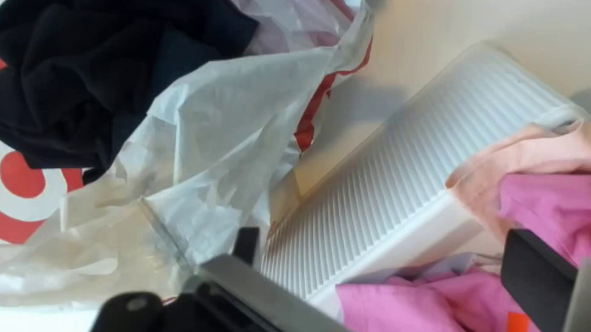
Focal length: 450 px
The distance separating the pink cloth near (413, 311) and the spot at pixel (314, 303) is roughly 7.9 centimeters.
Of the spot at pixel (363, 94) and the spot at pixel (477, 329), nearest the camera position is the spot at pixel (477, 329).
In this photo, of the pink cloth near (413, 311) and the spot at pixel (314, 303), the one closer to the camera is the pink cloth near (413, 311).
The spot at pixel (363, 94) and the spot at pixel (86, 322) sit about 44.9 centimeters from each other.
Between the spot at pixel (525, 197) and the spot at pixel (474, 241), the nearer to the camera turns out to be the spot at pixel (525, 197).
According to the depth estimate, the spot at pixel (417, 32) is 40.8 centimeters from the camera.
